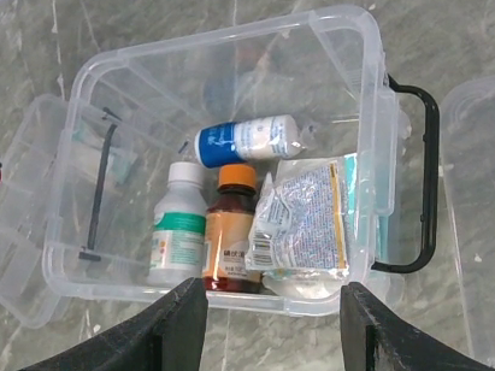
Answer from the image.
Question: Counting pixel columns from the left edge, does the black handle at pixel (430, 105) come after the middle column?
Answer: Yes

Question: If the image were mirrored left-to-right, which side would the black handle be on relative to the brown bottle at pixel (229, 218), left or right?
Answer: Left

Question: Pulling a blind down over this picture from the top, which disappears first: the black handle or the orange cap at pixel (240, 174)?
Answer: The black handle

